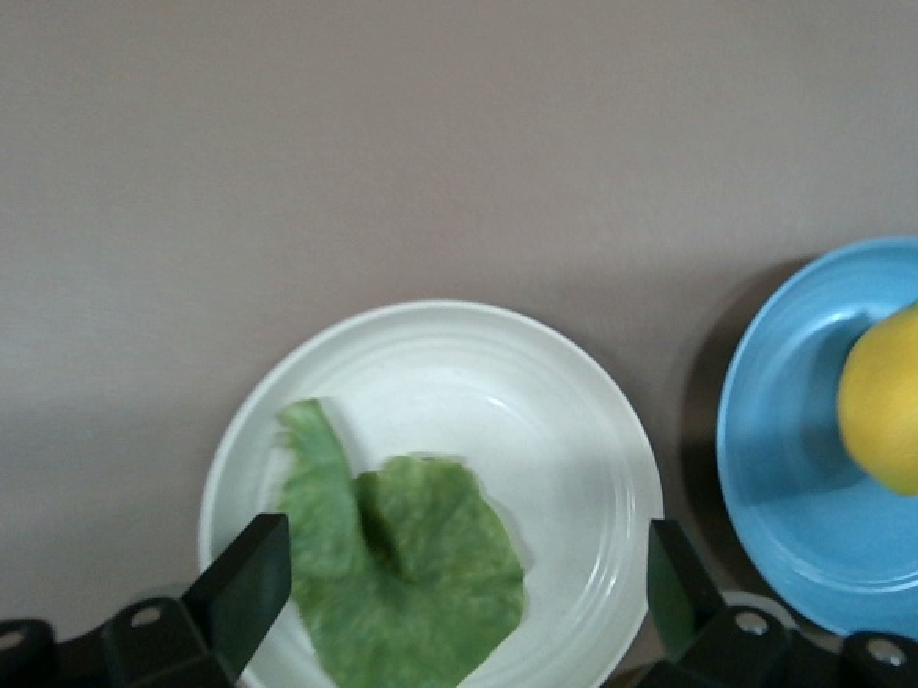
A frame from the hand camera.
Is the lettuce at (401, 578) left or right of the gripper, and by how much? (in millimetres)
left 37 mm
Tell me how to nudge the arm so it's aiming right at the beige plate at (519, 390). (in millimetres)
right 15 mm, then up 18 mm
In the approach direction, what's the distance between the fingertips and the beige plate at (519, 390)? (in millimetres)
122 mm
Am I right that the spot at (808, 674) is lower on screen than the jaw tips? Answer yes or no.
yes
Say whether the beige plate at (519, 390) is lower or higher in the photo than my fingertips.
higher
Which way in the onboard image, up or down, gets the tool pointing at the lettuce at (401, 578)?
down
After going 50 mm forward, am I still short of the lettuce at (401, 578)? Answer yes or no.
yes
